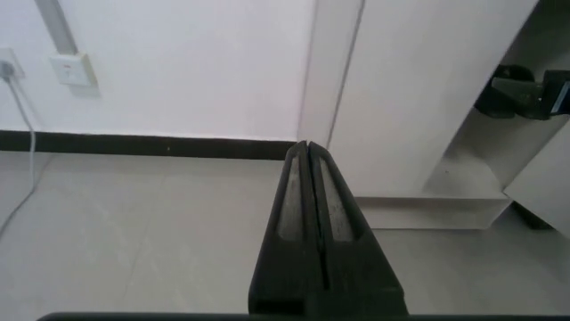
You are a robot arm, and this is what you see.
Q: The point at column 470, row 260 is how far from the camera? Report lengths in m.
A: about 0.605 meters
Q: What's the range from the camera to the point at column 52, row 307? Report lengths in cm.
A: about 46.0 centimeters
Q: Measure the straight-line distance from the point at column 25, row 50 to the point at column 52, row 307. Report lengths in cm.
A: about 46.4 centimeters
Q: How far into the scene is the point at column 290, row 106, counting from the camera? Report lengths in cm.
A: about 64.7 centimeters
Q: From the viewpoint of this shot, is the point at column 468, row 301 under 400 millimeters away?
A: no
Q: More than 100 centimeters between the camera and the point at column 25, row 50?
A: no
